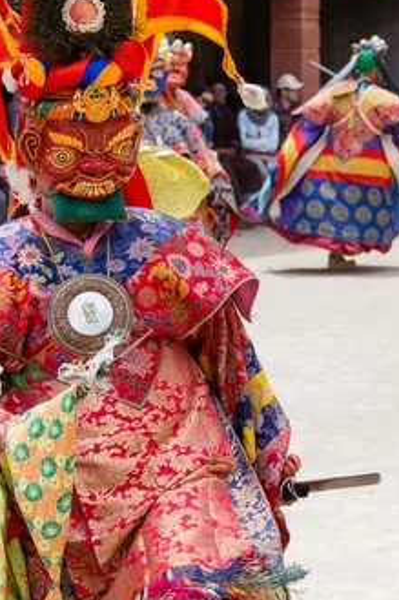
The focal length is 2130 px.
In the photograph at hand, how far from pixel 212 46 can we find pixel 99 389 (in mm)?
17650

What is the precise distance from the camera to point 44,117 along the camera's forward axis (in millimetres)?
3861

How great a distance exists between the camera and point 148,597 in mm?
3525

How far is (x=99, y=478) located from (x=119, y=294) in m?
0.34

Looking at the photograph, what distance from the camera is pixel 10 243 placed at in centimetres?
386

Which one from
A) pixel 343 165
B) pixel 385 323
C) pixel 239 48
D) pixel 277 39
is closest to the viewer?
pixel 385 323

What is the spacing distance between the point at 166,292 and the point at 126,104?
0.35m

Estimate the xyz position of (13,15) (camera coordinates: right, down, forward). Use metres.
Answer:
(-0.38, -0.58, 4.35)

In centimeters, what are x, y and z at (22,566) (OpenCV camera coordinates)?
(-30, 46, 365)

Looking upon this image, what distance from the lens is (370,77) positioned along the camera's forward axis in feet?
44.4

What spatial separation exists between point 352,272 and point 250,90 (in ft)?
31.2

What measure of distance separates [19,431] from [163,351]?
387 mm

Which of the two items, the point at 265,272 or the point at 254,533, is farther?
the point at 265,272

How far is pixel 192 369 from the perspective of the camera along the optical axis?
3.90 meters

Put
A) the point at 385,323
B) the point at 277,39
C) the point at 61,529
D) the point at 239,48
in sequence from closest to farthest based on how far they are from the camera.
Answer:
the point at 61,529 < the point at 385,323 < the point at 277,39 < the point at 239,48

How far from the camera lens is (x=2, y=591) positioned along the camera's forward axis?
3505mm

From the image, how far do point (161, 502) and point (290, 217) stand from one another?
1021cm

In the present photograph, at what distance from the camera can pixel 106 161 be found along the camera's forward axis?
3.85 m

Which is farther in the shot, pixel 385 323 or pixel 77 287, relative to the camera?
pixel 385 323

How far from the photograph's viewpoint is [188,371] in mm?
3883

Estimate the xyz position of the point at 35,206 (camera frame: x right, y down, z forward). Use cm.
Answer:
(-30, -17, 395)

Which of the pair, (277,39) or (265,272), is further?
(277,39)

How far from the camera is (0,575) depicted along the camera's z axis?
11.5 feet
